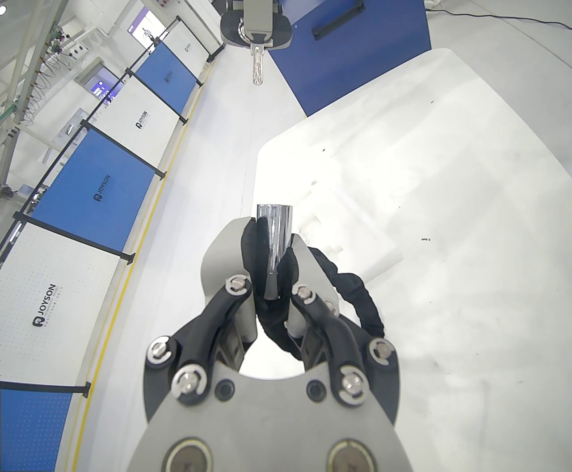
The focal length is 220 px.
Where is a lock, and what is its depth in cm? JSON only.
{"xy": [274, 250], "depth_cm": 10.8}
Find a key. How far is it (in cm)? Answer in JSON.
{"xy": [258, 68], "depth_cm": 16.7}
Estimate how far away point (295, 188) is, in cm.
53.0
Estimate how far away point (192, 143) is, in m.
3.27
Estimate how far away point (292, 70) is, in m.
0.65
